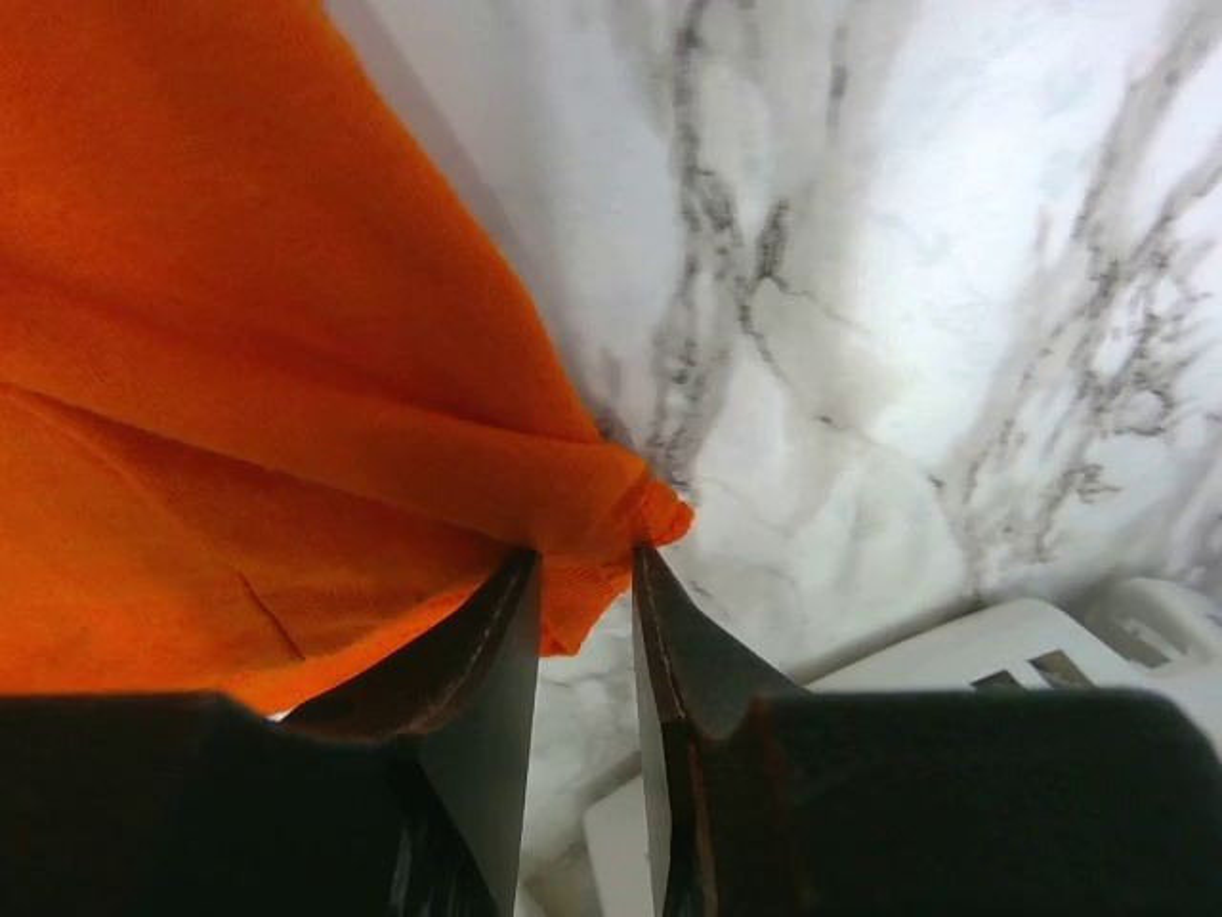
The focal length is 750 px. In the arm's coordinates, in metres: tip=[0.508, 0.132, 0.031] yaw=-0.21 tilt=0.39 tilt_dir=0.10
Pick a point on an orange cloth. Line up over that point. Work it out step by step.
Orange cloth: at (291, 409)
Spot straight below the gripper: (583, 557)
Offset right in the image ≈ -0.042 m
Offset up in the image ≈ 0.047 m
Image right, in the arm's axes = (cos(yaw), sin(yaw)) = (cos(-0.21), sin(-0.21)) = (0.978, -0.208)
Image up, in the arm's axes = (-sin(yaw), cos(yaw)) = (0.208, 0.978)
Move = offset right × image right + offset up × image up = -0.042 × (0.978, -0.208) + 0.047 × (0.208, 0.978) = (-0.031, 0.055) m
Goal = tip + move = (0.508, 0.132) + (-0.031, 0.055) = (0.477, 0.187) m
Length of the move = √((-0.031)² + 0.055²) = 0.063 m
Lined up before moving (within 0.02 m)? 0.063 ≥ 0.02, so no
